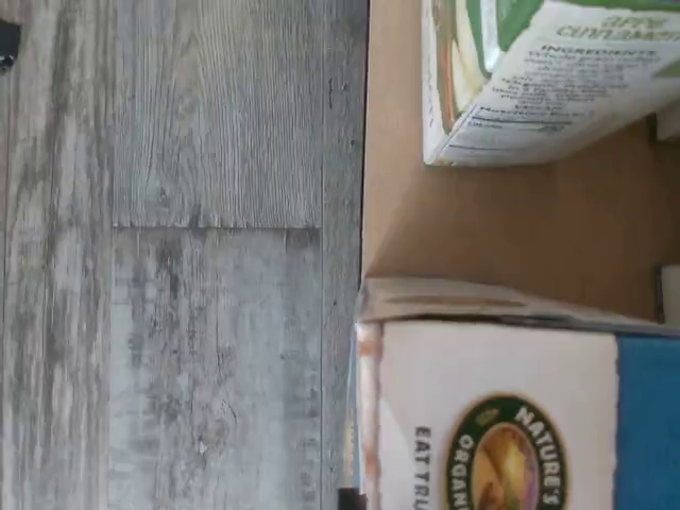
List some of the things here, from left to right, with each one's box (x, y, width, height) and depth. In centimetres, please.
1. brown cardboard box: [362, 0, 318, 319]; 31.2 cm
2. green and white box: [423, 0, 257, 166]; 16.7 cm

